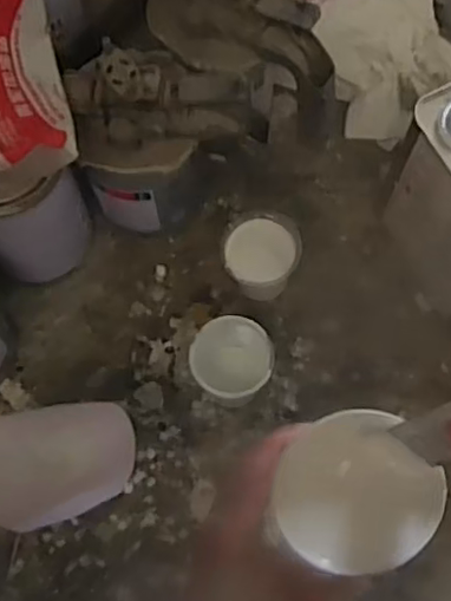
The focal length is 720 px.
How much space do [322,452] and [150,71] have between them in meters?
0.328

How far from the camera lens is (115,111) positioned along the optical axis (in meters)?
0.579

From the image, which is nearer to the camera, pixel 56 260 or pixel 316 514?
pixel 316 514

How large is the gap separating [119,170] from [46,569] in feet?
1.122

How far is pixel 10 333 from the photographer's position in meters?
0.675

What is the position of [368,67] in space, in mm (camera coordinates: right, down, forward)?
(140, -225, 724)

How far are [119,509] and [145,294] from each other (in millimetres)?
203

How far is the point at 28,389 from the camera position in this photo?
664mm

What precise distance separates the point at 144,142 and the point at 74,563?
36.0 centimetres

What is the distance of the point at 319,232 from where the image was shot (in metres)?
0.718

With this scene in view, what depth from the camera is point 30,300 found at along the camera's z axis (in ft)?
2.294

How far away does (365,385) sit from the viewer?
26.11 inches

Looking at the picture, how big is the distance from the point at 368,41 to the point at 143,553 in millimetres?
536

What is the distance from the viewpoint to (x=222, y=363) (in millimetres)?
623

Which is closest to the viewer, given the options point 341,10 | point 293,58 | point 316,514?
point 316,514

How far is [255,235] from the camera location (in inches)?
25.14

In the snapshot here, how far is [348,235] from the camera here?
715mm

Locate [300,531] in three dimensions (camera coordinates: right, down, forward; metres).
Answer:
(0.041, 0.127, 0.386)

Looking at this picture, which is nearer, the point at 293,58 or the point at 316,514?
the point at 316,514

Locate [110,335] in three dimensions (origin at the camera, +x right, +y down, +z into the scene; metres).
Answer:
(-0.108, 0.034, 0.678)

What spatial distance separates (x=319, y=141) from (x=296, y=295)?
0.145 meters

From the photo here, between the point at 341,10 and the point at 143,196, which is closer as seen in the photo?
the point at 143,196

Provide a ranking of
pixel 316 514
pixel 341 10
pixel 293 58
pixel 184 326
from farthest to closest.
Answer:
pixel 341 10, pixel 184 326, pixel 293 58, pixel 316 514
